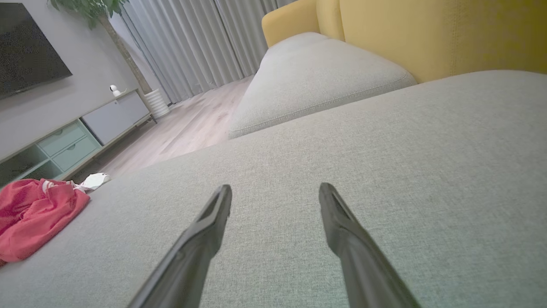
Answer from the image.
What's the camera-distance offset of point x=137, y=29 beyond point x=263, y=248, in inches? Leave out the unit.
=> 125.3
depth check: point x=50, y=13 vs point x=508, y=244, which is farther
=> point x=50, y=13
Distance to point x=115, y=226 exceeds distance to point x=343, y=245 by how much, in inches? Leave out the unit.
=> 9.2
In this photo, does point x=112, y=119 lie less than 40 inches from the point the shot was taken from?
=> Nope.
